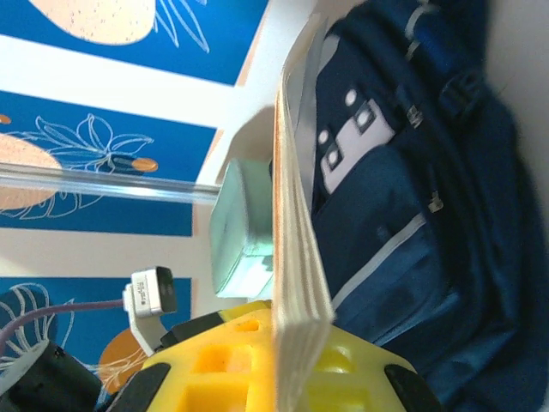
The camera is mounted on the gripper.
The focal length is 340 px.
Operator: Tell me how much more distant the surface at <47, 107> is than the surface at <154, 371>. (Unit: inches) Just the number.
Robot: 21.8
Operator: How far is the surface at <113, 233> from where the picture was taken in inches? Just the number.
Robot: 32.1
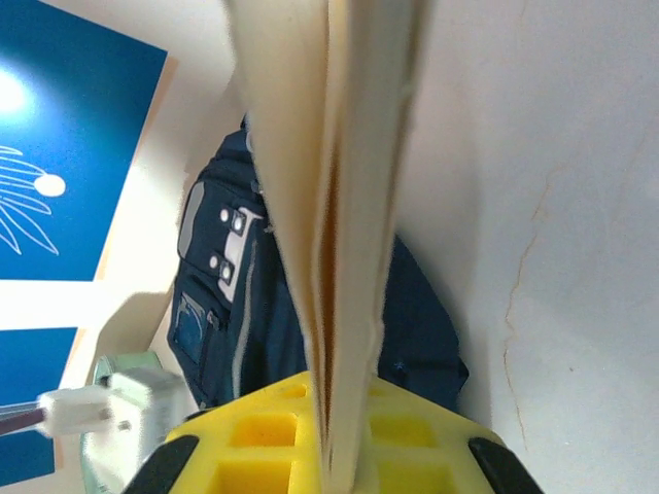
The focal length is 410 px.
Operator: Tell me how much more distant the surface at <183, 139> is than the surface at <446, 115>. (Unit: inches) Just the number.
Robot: 9.7
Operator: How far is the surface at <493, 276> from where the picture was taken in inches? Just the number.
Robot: 11.5
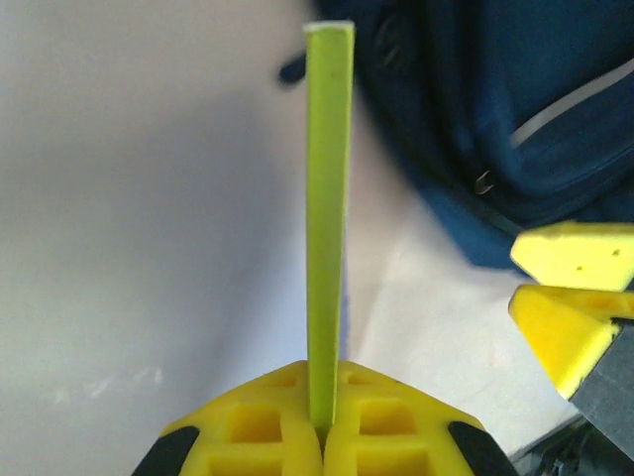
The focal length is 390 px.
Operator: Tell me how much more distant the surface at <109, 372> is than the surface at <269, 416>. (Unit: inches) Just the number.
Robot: 4.3
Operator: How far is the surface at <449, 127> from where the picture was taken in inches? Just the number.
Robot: 9.1
